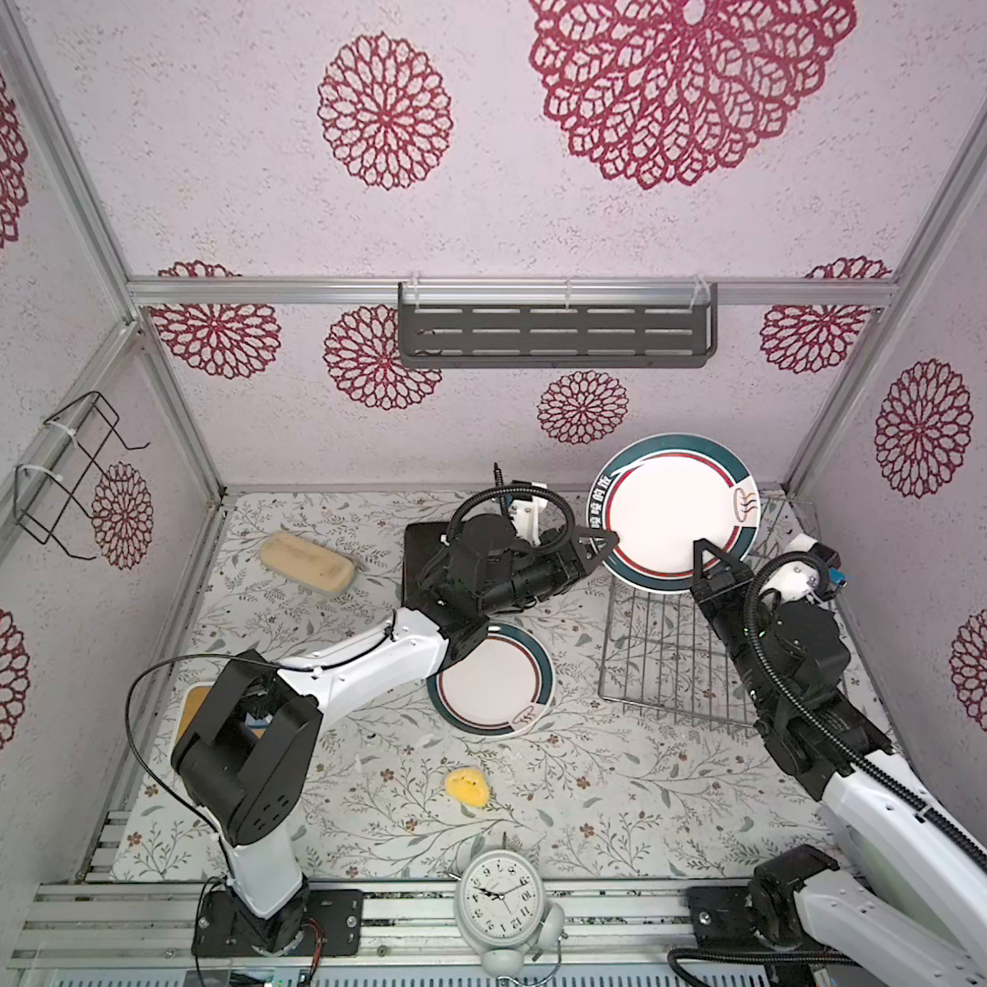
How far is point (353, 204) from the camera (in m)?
0.857
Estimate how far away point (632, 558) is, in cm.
75.3
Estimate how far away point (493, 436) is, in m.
1.190
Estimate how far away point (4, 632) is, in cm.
73.0
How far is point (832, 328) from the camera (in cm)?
102.0
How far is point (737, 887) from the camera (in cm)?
77.4
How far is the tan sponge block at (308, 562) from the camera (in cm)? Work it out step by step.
Actual span ≈ 18.8 cm
Endpoints: (259, 546), (357, 578)
Apparent span = √((357 - 259)² + (578 - 546)²) = 103 px
Focal length ≈ 610 px
Depth = focal length × actual span / apparent span = 610 × 18.8 / 103 = 111.3 cm
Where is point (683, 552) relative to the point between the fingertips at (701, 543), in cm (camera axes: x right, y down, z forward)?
-2.3, 1.1, -0.6
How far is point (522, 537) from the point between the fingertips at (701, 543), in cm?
21.5
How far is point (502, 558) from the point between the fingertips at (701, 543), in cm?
26.6
